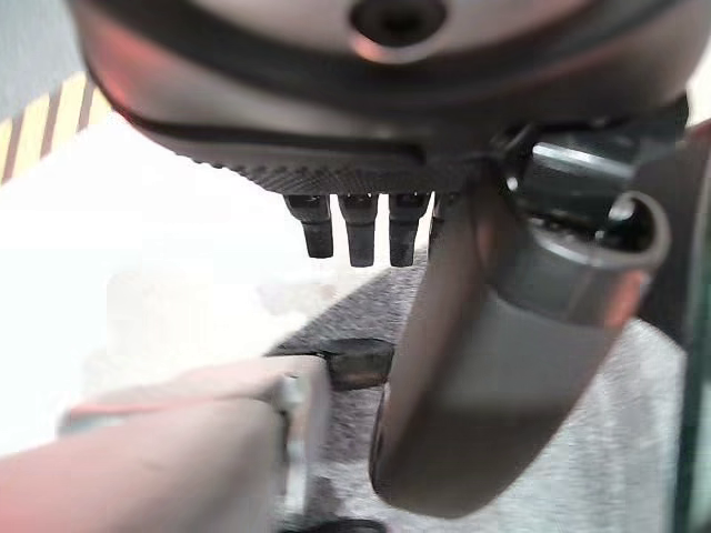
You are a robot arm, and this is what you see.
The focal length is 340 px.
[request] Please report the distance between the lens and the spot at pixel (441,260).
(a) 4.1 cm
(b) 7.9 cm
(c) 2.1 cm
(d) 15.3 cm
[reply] b
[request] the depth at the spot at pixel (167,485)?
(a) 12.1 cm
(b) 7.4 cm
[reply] b
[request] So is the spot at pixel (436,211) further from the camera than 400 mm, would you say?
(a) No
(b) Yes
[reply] a
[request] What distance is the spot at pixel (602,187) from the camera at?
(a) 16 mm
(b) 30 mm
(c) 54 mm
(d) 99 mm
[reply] c
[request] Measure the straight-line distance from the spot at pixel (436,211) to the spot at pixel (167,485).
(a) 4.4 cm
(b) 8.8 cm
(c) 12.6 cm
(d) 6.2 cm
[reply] c
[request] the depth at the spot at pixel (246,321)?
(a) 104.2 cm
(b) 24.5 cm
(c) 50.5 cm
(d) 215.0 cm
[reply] c
